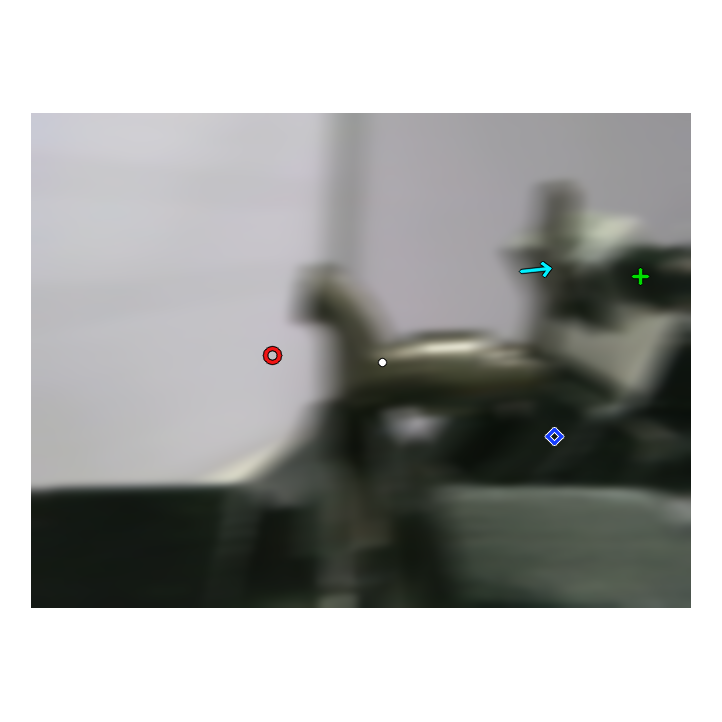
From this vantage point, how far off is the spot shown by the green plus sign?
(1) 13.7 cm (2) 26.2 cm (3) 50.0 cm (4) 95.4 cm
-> 1
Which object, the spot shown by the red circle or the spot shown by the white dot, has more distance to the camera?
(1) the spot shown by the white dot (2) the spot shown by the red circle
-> 2
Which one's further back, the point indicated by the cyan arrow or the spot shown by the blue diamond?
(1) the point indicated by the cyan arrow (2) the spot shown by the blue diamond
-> 2
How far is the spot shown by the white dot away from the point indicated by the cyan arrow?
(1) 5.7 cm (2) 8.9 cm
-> 1
